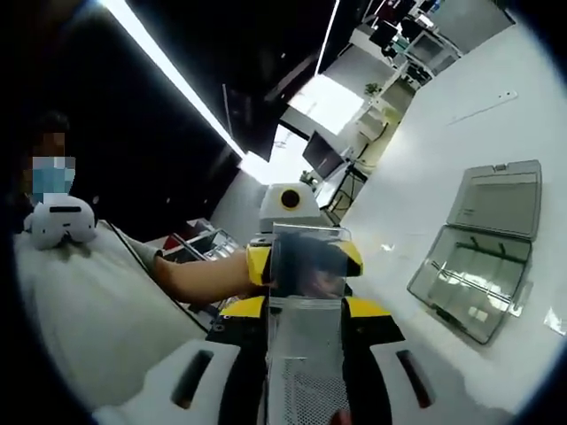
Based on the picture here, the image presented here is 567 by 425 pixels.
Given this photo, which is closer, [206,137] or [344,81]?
[206,137]

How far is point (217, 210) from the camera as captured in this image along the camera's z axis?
181.08 inches

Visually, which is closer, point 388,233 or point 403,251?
point 403,251

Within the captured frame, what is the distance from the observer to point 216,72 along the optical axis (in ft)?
6.949

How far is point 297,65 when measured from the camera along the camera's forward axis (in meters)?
3.614

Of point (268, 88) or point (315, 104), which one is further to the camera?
point (315, 104)

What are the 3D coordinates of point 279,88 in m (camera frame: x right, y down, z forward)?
(-0.467, -3.112, 3.778)

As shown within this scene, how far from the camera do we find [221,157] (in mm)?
3948

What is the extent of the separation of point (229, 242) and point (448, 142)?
3.596 m

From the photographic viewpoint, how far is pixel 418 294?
0.729ft

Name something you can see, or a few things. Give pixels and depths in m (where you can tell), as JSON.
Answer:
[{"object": "fixture", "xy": [483, 266]}, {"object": "divider", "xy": [306, 266], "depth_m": 0.107}]

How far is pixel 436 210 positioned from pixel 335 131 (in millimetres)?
4795

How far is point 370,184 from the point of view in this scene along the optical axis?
0.782m

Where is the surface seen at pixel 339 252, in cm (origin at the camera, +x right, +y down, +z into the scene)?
(2.5, 2.3, 11.2)

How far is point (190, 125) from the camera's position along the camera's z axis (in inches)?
100.07

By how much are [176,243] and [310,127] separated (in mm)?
4137

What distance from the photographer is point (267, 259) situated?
120 millimetres

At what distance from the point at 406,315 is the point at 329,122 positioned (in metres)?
5.035
